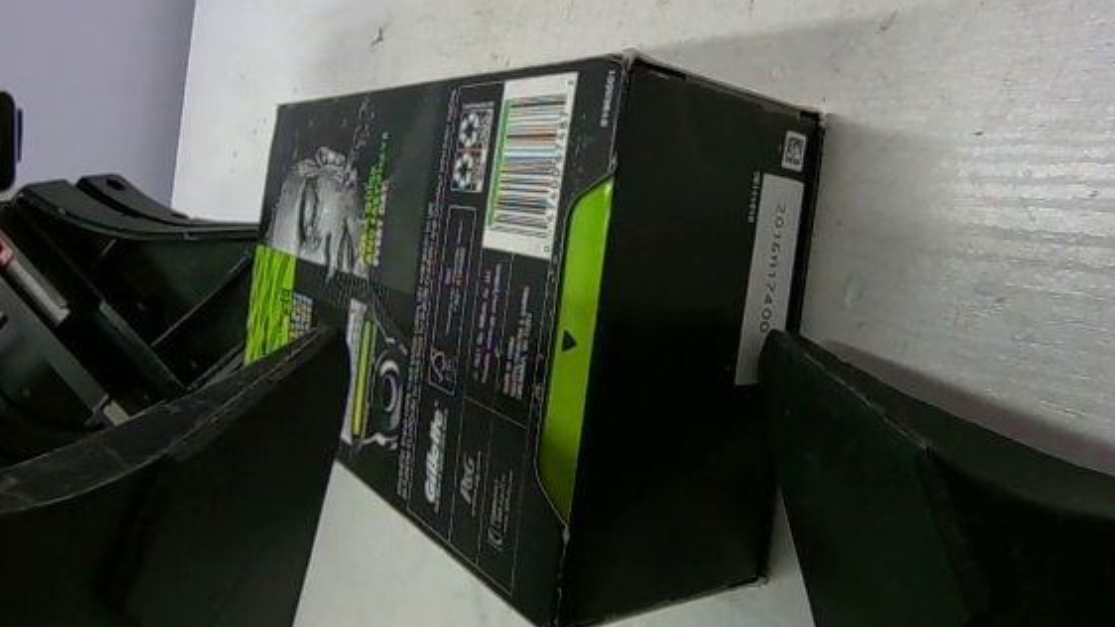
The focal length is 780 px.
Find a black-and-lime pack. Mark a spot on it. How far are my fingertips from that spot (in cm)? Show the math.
Where the fingertips would meet: at (538, 335), depth ≈ 14.9 cm
Black-and-lime pack: at (554, 254), depth ≈ 13.3 cm
Ahead = object depth - fingertip depth = 13.3 - 14.9 = -1.6 cm
Right of the fingertips ≈ 0.3 cm
Down from the fingertips ≈ -1.6 cm
Distance = √(ahead² + right² + down²) = √((-1.6)² + 0.3² + (-1.6)²) = 2.3 cm
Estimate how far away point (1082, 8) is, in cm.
12.0
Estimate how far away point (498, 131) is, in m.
0.151
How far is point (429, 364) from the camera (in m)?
0.163
